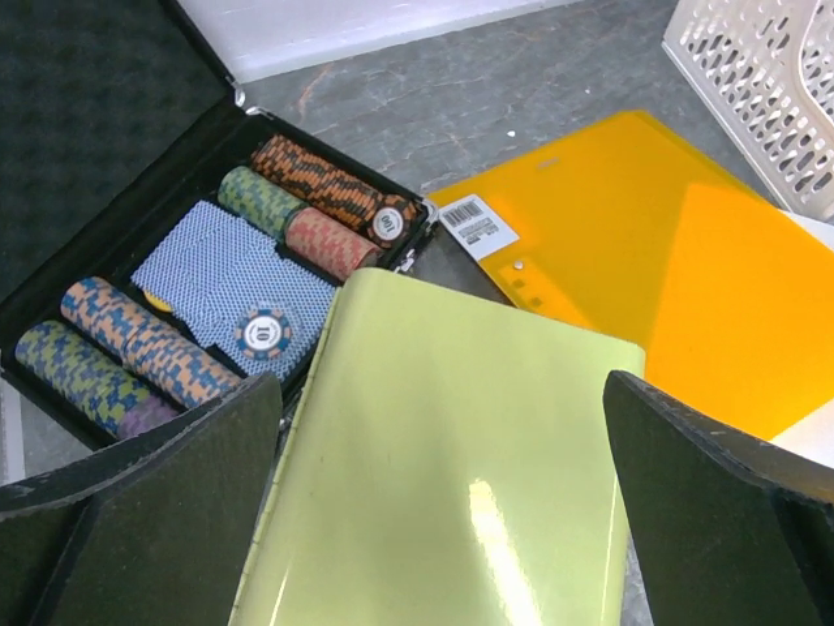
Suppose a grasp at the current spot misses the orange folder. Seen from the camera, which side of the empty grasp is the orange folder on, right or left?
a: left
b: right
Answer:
b
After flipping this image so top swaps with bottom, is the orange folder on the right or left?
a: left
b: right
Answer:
b
